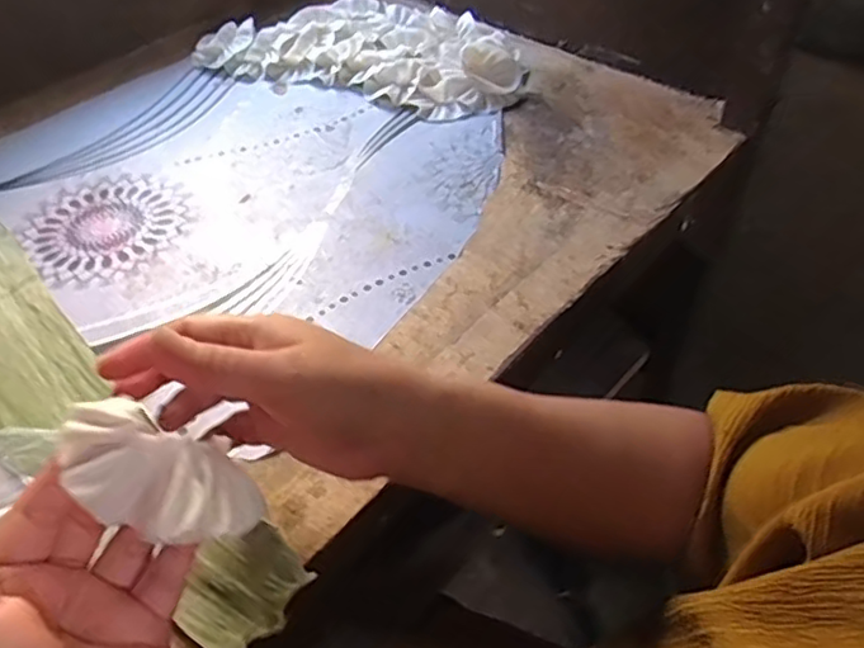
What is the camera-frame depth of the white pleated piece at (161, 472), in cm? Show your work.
Opposite edges: (59, 431), (263, 518)
Real span across the line of sight ≈ 8.1 cm
Span in pixels = √((263 − 59)² + (518 − 431)²) = 222 px
Focal length ≈ 730 px
Depth = focal length × real span / span in pixels = 730 × 8.1 / 222 = 26.6 cm
